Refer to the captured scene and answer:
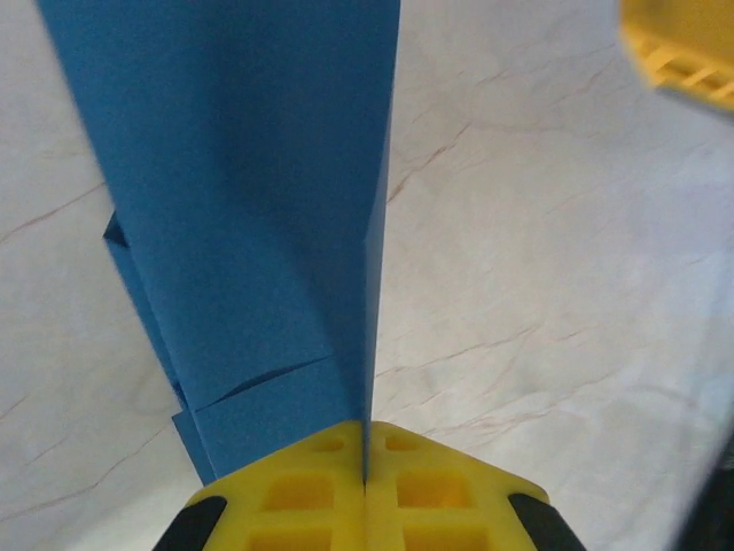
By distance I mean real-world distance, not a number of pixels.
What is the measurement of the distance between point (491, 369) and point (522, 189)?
73 mm

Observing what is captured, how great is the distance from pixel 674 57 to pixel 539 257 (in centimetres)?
8.1

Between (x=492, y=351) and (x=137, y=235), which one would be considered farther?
(x=492, y=351)

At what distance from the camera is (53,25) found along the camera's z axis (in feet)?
0.30

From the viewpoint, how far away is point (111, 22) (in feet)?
0.32

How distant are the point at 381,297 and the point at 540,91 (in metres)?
0.12

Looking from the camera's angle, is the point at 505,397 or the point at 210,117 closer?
the point at 210,117

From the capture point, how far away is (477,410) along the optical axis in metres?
0.17

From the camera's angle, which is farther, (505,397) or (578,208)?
(578,208)

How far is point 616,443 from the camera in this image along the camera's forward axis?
221 mm

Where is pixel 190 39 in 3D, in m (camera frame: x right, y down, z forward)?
(-0.041, -0.057, 0.107)

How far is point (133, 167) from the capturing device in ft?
0.33

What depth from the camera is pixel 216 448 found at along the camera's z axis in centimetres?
11.0

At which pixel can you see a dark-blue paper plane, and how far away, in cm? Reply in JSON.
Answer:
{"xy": [265, 207], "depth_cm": 11.7}

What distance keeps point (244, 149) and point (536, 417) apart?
0.503ft

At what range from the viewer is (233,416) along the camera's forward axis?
4.44 inches

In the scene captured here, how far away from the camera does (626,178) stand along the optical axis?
0.23 meters

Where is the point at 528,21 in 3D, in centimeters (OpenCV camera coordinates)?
(7.1, -10.8, 18.9)
